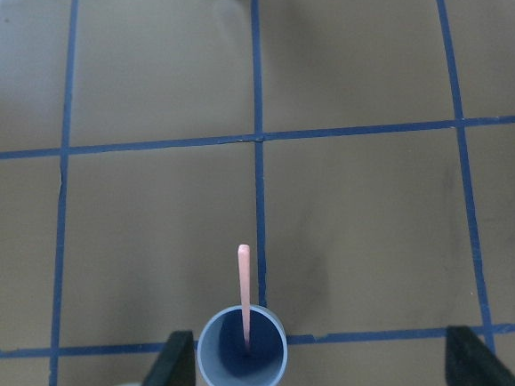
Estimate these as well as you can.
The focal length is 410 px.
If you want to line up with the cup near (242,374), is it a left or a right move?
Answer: left
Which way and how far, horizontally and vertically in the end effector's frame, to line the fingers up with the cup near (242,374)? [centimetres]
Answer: left 6 / down 15
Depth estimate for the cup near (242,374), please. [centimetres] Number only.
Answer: 41
